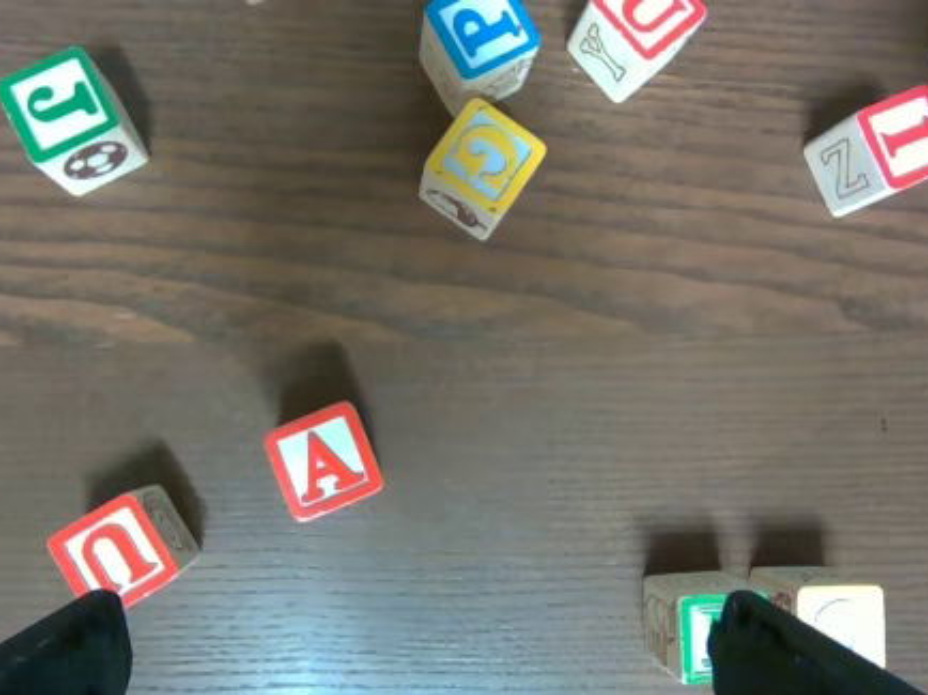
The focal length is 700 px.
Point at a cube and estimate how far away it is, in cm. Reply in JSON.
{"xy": [888, 148], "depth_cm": 23.3}
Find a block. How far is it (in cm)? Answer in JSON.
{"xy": [65, 114], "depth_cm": 21.5}
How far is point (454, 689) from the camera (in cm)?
24.4
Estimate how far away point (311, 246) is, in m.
0.249
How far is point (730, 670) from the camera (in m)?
0.091
